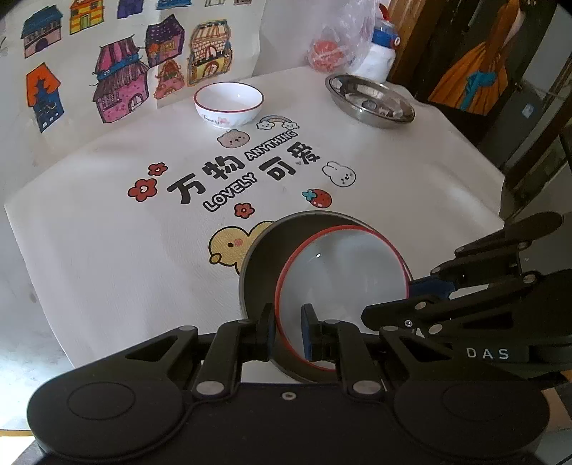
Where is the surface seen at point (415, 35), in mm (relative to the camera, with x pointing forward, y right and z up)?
(458, 321, 532)

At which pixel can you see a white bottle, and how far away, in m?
(381,50), 0.428 m

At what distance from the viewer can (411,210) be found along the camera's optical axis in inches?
11.99

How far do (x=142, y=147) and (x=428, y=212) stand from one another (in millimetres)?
365

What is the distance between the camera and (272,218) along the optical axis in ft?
0.83

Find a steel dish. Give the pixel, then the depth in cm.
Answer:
(370, 100), 42.9 cm

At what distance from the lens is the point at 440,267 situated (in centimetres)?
15.4

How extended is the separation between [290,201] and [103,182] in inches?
8.07

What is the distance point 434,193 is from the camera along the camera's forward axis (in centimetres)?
33.6

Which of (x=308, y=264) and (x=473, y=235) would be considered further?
(x=473, y=235)

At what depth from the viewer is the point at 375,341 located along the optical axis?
0.296 ft

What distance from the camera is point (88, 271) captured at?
184mm

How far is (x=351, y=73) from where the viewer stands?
485mm

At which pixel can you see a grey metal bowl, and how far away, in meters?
[261, 250], 0.170 meters

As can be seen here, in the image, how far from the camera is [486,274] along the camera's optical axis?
133 millimetres

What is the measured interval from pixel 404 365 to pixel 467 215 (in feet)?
1.19

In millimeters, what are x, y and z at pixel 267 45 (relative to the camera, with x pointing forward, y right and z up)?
(381, -37, 363)

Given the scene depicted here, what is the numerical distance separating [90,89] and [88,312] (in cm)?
25.3

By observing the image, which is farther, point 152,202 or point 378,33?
point 378,33
